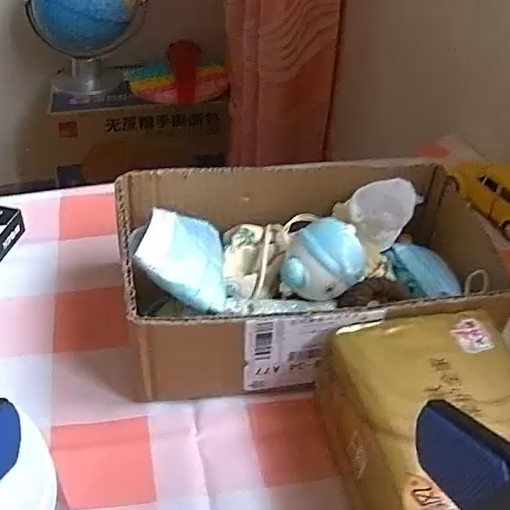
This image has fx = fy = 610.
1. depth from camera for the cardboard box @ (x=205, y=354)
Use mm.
Estimated at 313 mm.
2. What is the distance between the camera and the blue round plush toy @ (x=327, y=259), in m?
It's 0.346 m away.
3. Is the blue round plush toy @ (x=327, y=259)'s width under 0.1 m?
Yes.
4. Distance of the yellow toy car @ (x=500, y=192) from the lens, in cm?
About 47.1 cm.
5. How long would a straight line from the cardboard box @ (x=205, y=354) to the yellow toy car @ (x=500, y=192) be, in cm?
It's about 30.8 cm.
